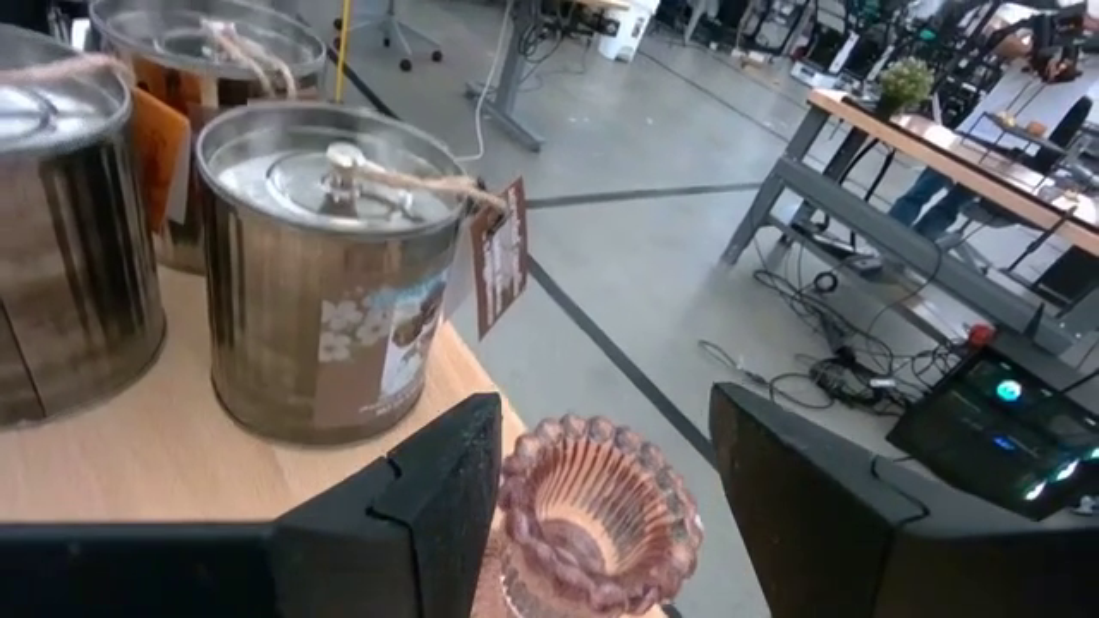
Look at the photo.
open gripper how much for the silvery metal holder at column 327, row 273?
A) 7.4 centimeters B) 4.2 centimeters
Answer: A
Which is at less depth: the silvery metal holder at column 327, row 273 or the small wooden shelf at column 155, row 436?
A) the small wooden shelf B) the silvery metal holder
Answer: B
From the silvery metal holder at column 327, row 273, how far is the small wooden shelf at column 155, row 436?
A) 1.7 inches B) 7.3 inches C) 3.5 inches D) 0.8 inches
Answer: C
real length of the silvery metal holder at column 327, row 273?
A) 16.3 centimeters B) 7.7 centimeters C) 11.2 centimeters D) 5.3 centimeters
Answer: C
